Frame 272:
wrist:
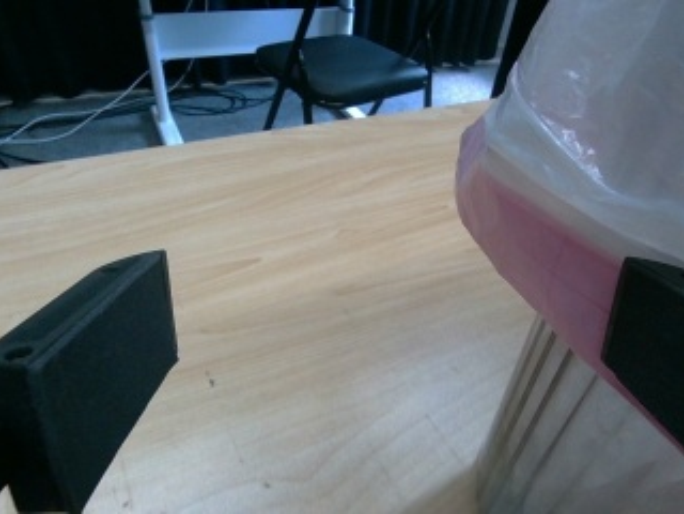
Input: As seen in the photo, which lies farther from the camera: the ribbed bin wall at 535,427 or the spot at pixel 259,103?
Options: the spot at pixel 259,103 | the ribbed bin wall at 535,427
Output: the spot at pixel 259,103
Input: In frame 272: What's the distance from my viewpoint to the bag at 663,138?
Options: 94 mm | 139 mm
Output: 94 mm
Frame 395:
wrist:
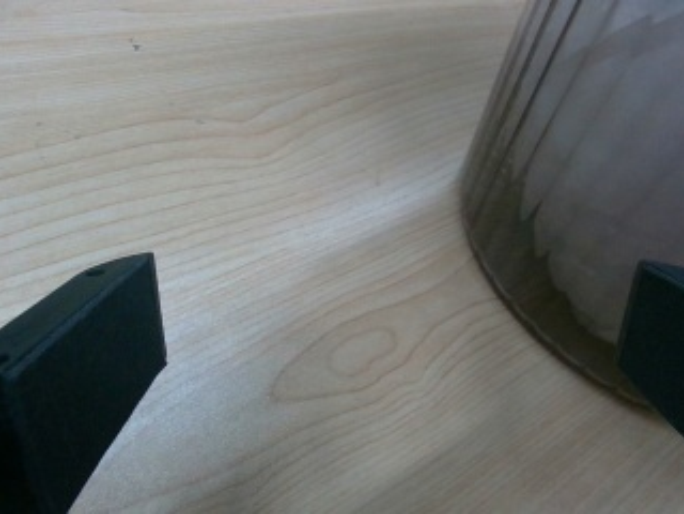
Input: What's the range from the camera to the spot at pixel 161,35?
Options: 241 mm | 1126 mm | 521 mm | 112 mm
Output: 241 mm
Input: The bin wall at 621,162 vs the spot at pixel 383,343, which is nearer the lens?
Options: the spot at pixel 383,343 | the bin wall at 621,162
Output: the bin wall at 621,162
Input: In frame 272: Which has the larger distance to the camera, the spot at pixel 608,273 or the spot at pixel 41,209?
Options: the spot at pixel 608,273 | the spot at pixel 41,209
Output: the spot at pixel 41,209
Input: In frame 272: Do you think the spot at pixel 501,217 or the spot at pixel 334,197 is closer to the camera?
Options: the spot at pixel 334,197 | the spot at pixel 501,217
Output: the spot at pixel 501,217
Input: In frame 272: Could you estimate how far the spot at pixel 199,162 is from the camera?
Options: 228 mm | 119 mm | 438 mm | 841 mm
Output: 438 mm
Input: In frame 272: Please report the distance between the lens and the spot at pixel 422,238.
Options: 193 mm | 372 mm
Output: 372 mm
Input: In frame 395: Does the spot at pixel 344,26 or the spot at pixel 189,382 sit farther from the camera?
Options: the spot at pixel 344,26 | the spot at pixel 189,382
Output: the spot at pixel 344,26
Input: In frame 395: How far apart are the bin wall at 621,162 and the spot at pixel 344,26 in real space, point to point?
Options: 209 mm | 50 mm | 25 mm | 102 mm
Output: 209 mm
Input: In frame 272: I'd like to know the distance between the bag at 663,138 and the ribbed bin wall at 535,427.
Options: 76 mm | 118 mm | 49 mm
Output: 118 mm
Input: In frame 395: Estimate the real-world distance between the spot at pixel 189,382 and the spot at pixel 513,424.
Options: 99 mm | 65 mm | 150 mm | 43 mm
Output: 99 mm
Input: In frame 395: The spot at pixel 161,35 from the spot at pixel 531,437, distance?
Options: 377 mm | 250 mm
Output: 250 mm
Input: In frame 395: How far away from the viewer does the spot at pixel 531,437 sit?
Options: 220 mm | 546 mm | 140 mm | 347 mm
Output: 140 mm
